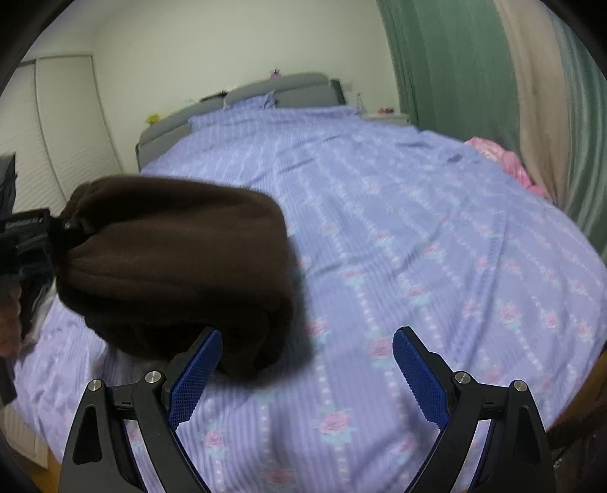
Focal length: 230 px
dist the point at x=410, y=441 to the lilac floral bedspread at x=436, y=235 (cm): 23.5
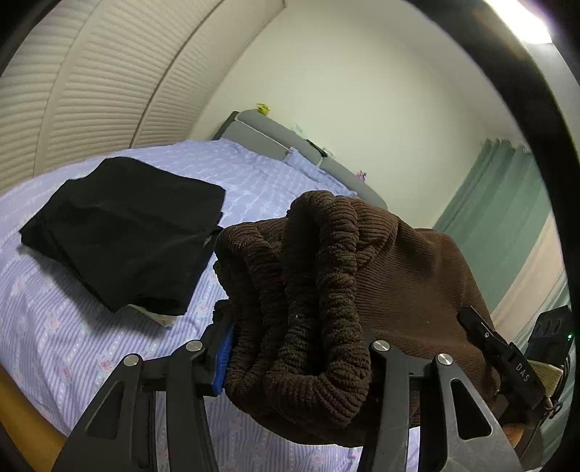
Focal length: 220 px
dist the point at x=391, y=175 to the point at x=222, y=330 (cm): 255.5
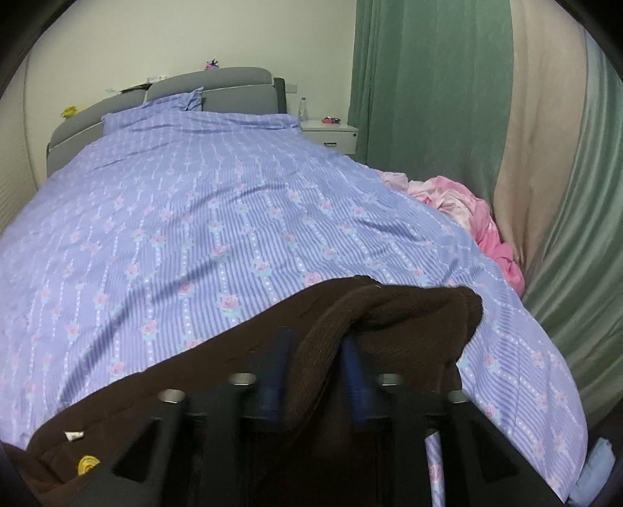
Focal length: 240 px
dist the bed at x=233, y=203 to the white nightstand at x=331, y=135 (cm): 155.9
